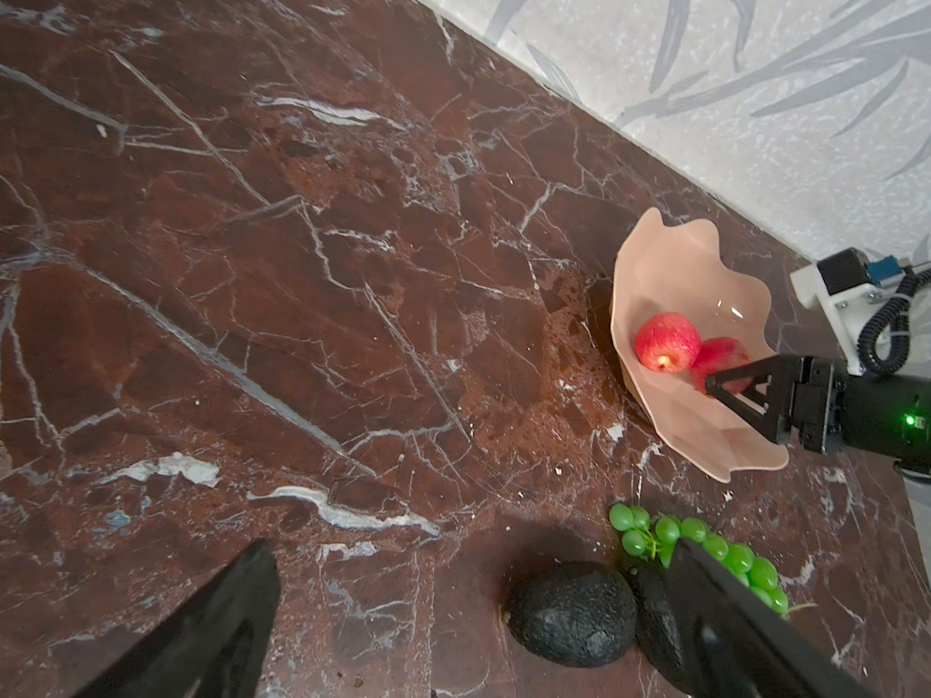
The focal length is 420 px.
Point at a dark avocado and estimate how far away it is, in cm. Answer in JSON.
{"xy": [570, 609], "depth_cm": 26.8}
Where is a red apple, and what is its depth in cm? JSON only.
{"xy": [669, 339], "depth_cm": 39.3}
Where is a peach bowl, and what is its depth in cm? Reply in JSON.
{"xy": [669, 272], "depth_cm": 45.8}
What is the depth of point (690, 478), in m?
0.420
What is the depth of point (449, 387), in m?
0.329
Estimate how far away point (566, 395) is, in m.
0.379
